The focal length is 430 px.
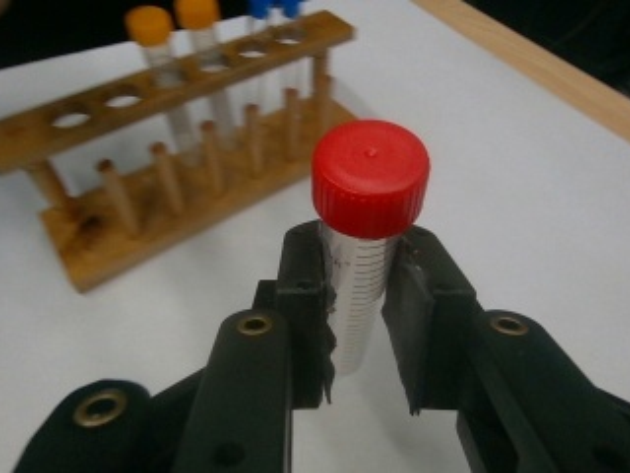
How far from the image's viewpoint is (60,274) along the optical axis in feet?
0.878

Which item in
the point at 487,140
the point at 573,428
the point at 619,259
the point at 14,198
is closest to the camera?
the point at 573,428

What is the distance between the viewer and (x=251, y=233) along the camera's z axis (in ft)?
0.959

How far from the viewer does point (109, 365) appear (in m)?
0.233

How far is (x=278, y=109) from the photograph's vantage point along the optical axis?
1.173ft

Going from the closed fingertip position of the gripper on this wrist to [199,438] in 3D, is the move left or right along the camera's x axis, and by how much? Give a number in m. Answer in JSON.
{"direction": "left", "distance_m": 0.022}

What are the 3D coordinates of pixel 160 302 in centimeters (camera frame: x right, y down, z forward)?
(-9.3, 4.0, 25.8)

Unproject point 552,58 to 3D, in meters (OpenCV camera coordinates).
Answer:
(0.271, -0.204, 0.486)

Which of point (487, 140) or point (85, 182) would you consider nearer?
point (85, 182)

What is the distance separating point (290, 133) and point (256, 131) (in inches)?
1.26

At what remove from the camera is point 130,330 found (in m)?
0.246

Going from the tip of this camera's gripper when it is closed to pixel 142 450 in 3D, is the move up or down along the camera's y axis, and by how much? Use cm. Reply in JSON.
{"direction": "down", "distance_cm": 2.1}

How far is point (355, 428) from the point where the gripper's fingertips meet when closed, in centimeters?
13.8

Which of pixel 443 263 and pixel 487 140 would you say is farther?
pixel 487 140

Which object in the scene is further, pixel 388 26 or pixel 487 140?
pixel 388 26

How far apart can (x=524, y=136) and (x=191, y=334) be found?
31.1 cm

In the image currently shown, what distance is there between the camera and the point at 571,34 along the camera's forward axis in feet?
4.281

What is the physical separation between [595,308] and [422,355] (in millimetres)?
242

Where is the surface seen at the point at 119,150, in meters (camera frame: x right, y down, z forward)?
(-0.157, -0.069, 0.341)

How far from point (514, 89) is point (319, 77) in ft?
0.697

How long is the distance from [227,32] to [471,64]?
26.1 centimetres

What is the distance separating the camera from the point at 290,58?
0.282 metres

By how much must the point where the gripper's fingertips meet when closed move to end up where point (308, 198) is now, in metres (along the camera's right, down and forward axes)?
(-0.014, -0.035, 0.202)

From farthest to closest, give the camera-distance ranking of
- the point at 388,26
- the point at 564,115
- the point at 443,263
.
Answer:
the point at 388,26 > the point at 564,115 > the point at 443,263

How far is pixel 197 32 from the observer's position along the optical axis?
0.783ft

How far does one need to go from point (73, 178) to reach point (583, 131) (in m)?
0.423

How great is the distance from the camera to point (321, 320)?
0.077 metres
